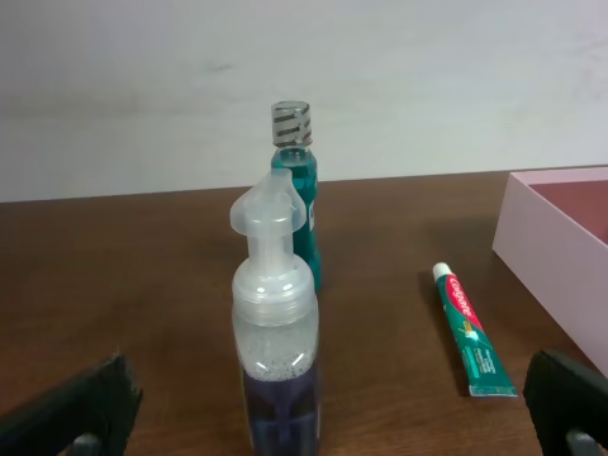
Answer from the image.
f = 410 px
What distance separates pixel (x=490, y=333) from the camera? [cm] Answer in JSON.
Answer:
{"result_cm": 33.8}
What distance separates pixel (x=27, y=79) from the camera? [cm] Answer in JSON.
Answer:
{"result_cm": 53.8}
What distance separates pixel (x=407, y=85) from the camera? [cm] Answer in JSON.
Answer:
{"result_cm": 57.8}
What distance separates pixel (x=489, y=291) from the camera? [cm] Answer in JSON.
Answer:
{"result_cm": 38.3}
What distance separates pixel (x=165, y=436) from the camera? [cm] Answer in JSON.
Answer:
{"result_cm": 27.7}
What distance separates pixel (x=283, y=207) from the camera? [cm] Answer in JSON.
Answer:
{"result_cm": 20.1}
